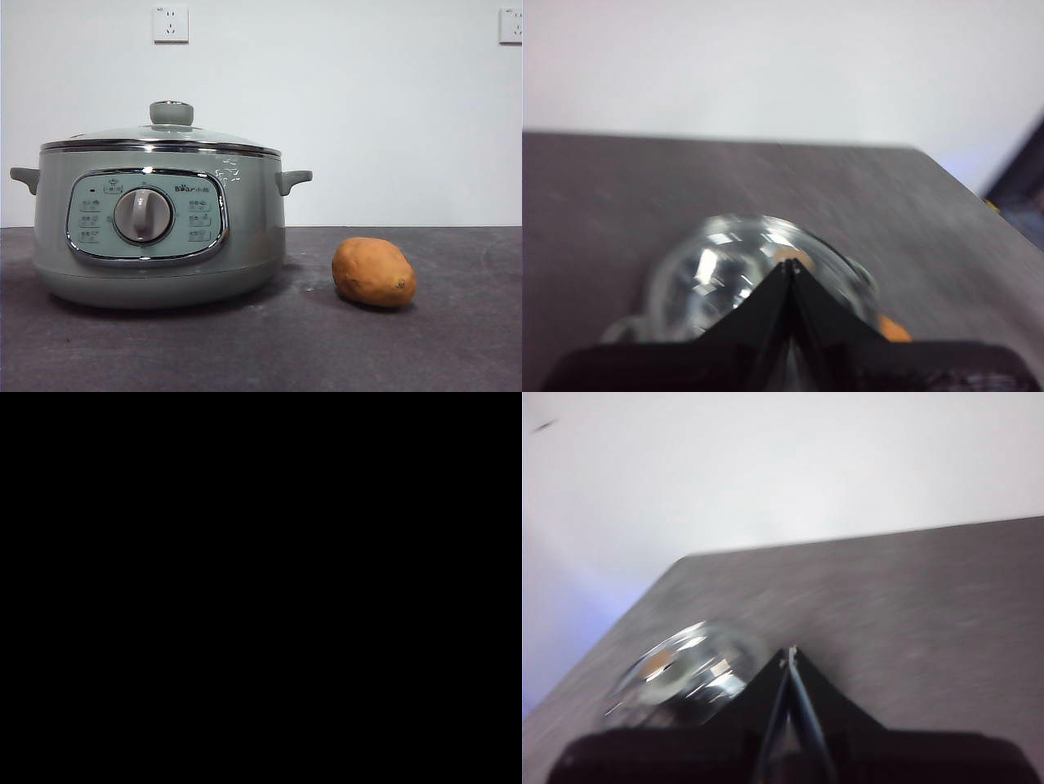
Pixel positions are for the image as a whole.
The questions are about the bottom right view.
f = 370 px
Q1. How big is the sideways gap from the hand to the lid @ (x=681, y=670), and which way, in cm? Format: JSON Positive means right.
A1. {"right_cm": -12.5}

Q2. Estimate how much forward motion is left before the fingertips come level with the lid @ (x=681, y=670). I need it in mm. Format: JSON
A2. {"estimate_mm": 250}

